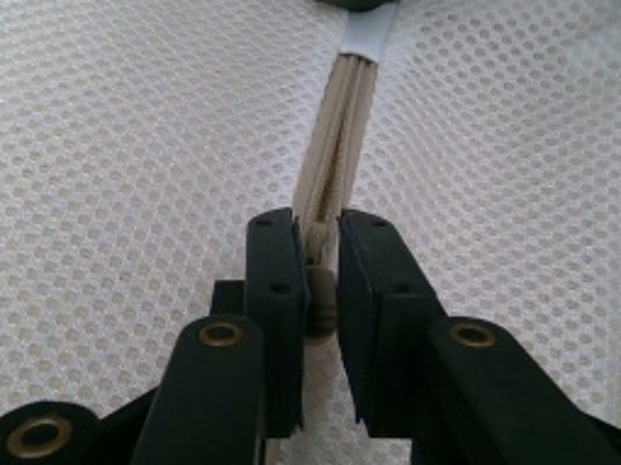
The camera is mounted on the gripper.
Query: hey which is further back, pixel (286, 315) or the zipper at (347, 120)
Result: zipper at (347, 120)
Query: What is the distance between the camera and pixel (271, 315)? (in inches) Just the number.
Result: 3.0
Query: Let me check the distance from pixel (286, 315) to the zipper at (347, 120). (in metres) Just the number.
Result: 0.084
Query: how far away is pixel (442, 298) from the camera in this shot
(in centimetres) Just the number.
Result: 12.9
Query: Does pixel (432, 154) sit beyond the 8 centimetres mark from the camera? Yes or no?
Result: yes
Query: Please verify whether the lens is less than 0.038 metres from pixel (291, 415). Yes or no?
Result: no
